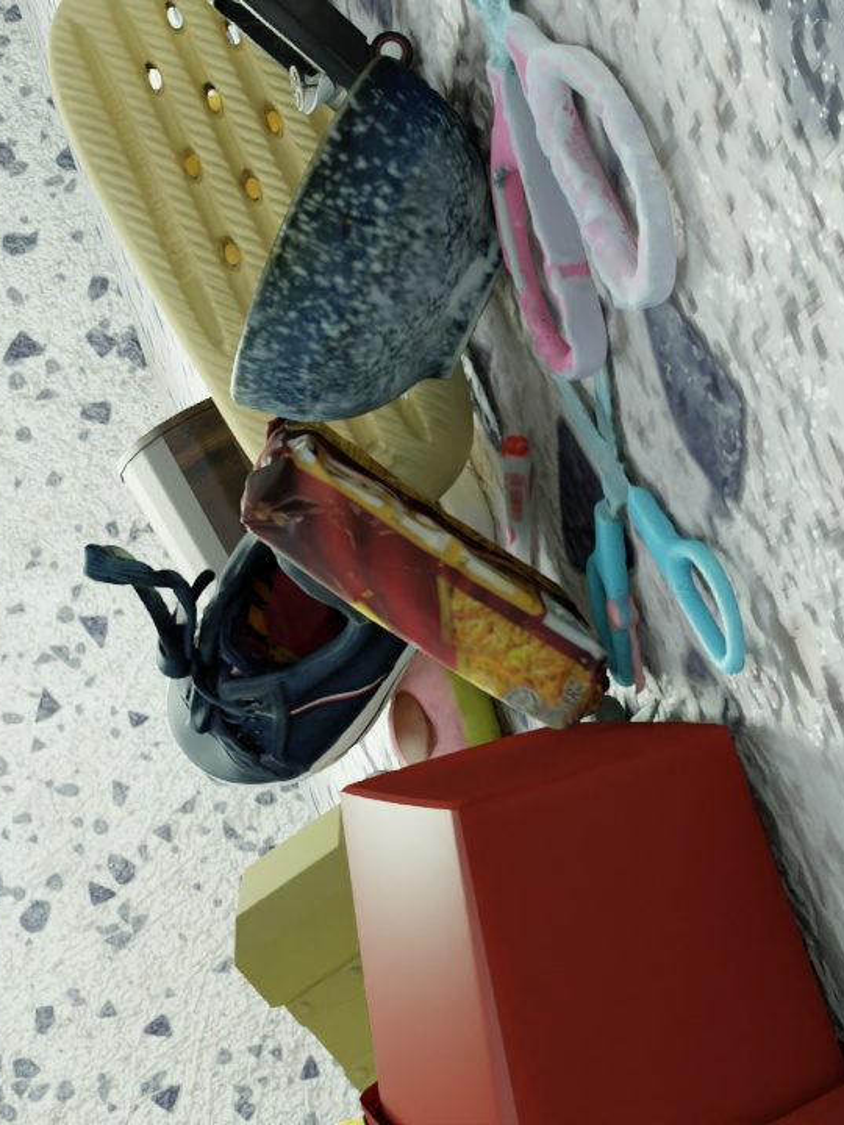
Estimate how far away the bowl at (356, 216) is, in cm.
44.2
